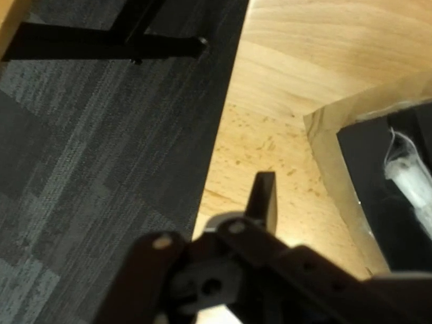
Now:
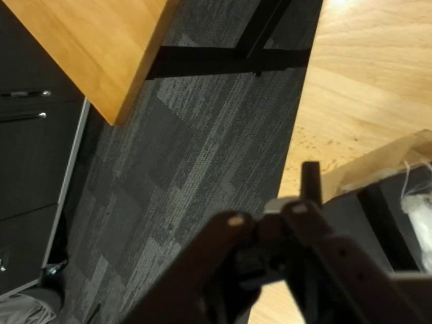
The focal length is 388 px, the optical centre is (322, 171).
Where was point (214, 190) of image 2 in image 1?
[83, 194]
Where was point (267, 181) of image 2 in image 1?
[149, 180]
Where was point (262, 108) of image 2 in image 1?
[140, 101]
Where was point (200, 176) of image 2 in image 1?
[64, 180]
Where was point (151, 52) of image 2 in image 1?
[11, 25]
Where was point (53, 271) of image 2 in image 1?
out of view
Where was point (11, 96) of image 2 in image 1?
out of view
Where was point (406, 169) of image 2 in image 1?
moved
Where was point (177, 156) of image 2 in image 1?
[31, 158]
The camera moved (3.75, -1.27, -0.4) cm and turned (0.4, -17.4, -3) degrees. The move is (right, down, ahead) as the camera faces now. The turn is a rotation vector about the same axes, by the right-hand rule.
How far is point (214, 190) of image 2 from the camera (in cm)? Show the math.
Same point in image 1: (83, 194)
Lens distortion: small
With the camera's turn undone = (83, 194) rotated by (-0.4, 17.4, 3) degrees = (223, 186)
Shift in x = 223 − 214 = 9 px, too small to triangulate
Depth ≈ 152.6 cm
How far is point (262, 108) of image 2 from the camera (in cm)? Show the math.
Same point in image 1: (140, 101)
Lens distortion: small
With the camera's turn undone = (140, 101) rotated by (-0.4, 17.4, 3) degrees = (273, 104)
Shift in x = 273 − 262 = 11 px
Pixels from centre = 273 − 322 = -49 px
Depth = (focal length × move right − pixels from centre × move ahead) ÷ shift = (388 × 3.75 − (-49) × (-0.4)) ÷ 11 = (1455 − 19.6) ÷ 11 = 1435.4 ÷ 11 = 130.5 cm
